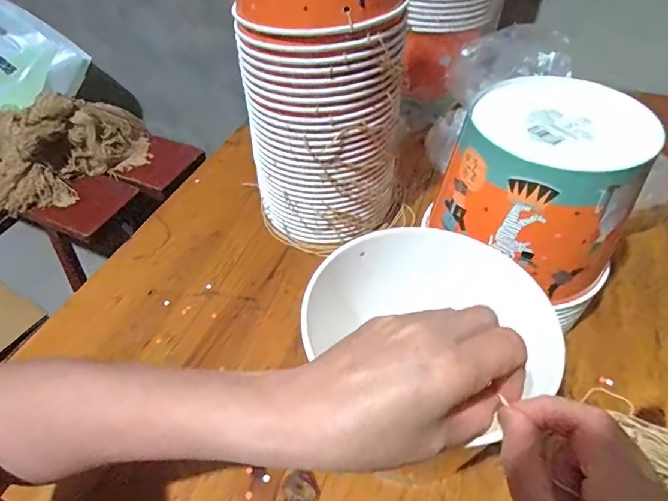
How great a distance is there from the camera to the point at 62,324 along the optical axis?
0.47m

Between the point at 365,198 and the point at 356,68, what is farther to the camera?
the point at 365,198

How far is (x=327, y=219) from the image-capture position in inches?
19.47

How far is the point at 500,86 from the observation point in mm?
380

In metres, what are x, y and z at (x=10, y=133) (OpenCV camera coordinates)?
(-0.651, -0.235, 0.816)

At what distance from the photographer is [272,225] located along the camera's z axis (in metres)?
0.55

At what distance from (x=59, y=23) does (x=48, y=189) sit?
458 mm

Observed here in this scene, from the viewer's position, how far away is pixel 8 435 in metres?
0.24

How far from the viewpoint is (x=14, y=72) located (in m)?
0.99

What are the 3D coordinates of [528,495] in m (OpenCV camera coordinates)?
(0.090, 0.114, 0.218)

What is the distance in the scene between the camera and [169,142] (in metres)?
1.02

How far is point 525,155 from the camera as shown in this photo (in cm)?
32.0

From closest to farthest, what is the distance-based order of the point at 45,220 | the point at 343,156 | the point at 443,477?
the point at 443,477
the point at 343,156
the point at 45,220

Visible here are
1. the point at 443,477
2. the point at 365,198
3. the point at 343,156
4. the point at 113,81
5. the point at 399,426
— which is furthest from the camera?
the point at 113,81

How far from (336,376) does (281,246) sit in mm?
314

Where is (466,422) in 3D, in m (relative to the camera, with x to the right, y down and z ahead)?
(0.066, 0.087, 0.232)

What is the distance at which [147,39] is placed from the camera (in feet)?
4.05

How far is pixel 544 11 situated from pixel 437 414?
0.70 m

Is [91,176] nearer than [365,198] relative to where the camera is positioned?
No

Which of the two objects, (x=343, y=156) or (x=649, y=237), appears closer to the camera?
(x=343, y=156)

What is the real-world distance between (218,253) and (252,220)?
0.07m

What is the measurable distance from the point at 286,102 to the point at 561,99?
231 millimetres

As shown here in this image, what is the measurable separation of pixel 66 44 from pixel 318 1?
3.280 ft
